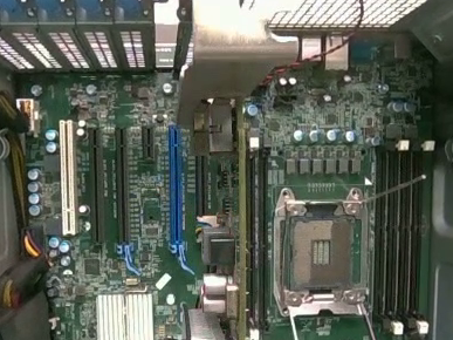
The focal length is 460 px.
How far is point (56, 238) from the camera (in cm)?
35.7
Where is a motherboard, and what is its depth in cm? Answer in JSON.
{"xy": [134, 205], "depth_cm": 36.2}
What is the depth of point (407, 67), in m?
0.363
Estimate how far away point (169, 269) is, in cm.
36.6
